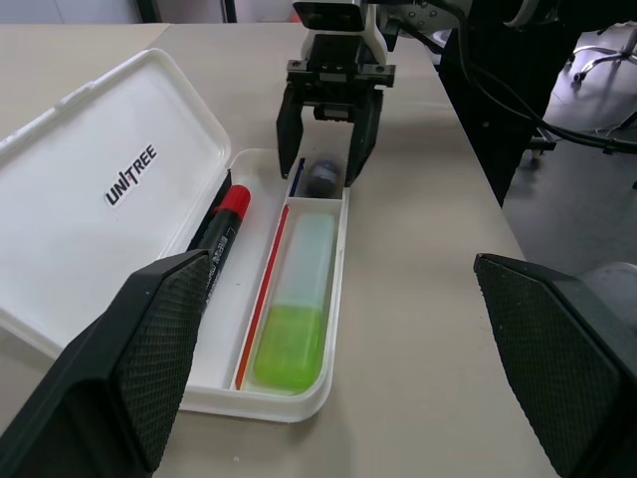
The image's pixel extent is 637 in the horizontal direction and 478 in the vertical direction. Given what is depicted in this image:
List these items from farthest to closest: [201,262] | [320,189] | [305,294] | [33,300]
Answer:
[320,189] → [305,294] → [33,300] → [201,262]

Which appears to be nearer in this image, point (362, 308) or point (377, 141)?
point (362, 308)

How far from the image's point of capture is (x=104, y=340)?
0.061 metres

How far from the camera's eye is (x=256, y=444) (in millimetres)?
146

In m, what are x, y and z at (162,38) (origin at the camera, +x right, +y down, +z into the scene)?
(-0.212, -0.283, 0.545)

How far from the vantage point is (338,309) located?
0.615 feet

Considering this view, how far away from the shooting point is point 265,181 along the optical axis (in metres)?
0.269

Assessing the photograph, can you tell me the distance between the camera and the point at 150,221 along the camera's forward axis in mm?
197

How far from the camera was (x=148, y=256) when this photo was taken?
19.0cm

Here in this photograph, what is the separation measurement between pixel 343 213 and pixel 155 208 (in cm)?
10.2

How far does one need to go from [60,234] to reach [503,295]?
15.6cm

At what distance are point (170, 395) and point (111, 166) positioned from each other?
14.4 cm

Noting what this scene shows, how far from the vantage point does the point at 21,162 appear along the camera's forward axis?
0.148 m

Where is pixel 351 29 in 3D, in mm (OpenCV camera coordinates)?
(24, -139, 256)

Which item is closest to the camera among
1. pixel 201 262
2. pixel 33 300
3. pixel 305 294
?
pixel 201 262

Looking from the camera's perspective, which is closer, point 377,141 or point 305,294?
point 305,294

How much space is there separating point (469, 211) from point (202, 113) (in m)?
0.181

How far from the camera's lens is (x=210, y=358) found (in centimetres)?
17.2

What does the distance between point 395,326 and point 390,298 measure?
0.017 metres

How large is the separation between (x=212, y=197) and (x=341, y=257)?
0.278 feet

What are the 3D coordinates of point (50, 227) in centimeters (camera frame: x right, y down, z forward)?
(-10.2, -0.6, 15.1)

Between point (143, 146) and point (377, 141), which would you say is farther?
point (377, 141)

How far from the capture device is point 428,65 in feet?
1.487
